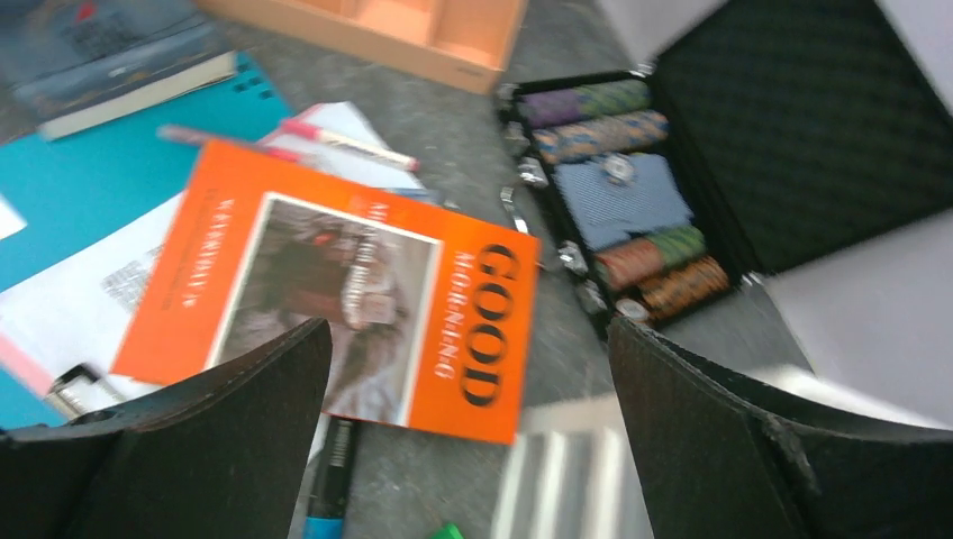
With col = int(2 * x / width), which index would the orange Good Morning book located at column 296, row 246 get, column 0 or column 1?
Column 0
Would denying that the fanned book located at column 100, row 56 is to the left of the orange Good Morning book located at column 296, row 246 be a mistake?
Yes
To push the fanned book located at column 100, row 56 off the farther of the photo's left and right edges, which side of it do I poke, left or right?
Left
